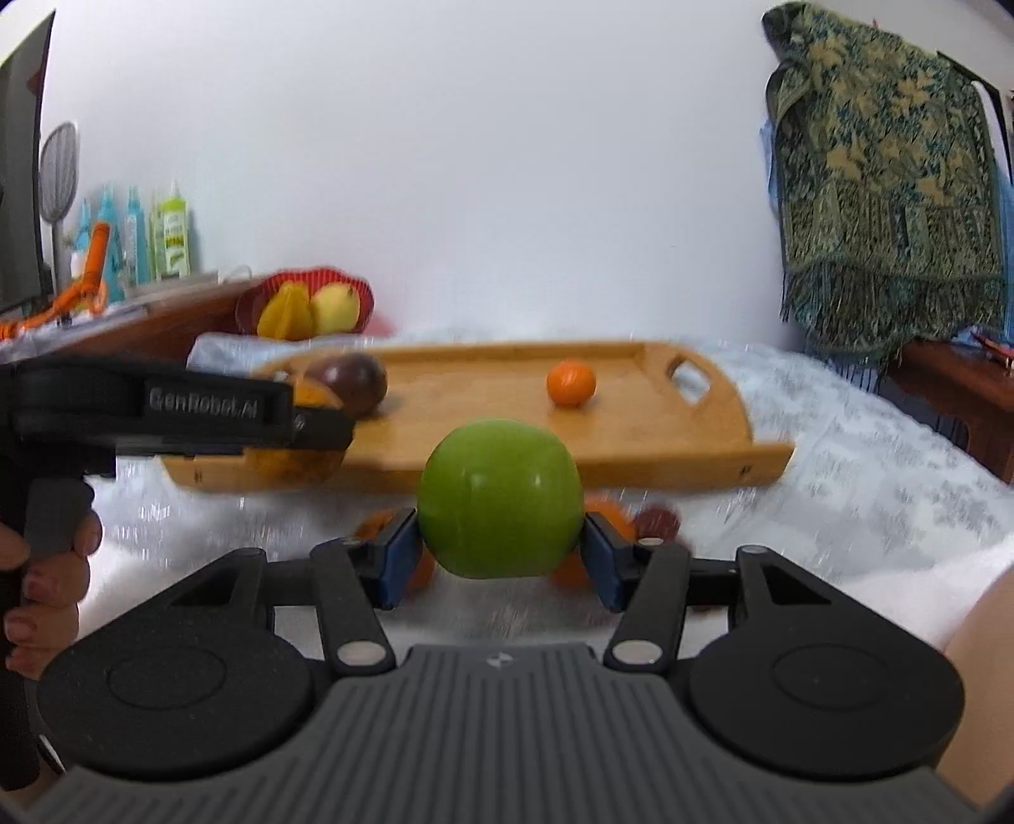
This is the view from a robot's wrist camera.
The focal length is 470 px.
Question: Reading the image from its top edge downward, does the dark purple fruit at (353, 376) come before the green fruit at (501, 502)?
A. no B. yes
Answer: B

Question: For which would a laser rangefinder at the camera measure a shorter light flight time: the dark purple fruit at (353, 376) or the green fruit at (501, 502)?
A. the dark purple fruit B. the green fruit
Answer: B

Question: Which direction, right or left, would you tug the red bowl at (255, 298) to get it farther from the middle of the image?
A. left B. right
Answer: A

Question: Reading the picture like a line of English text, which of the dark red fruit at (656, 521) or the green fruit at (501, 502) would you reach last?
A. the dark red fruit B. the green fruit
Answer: A

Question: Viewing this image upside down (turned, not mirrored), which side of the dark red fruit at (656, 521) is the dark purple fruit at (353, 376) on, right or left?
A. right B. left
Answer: A

